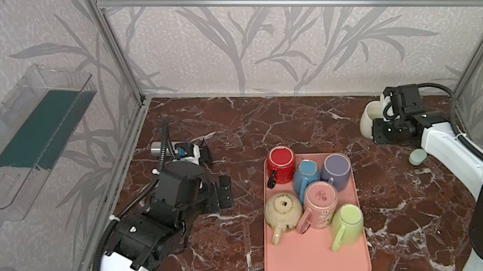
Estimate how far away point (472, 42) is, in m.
1.114
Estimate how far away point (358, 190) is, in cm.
99.4
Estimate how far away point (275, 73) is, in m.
1.217
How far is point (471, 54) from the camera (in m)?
1.138
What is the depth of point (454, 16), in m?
1.046
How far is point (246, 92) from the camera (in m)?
1.278
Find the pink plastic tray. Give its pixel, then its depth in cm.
(349, 195), 98.2 cm
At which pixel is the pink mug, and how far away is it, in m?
(321, 194), 0.856 m
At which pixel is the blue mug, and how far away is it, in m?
(307, 170), 0.910 m
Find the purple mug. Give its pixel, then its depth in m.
(336, 166), 0.946 m
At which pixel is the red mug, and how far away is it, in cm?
(281, 158), 96.1 cm
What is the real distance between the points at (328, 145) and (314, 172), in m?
0.214
